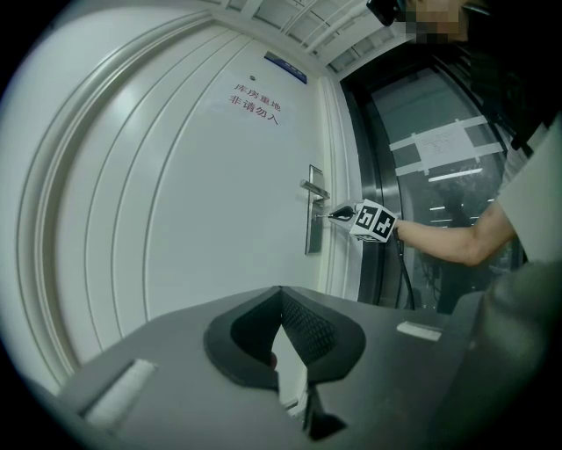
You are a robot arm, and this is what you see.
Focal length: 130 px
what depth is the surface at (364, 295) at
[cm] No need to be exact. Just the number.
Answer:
54
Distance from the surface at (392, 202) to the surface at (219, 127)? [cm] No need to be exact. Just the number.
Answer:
86
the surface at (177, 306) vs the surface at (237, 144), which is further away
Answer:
surface at (237, 144)
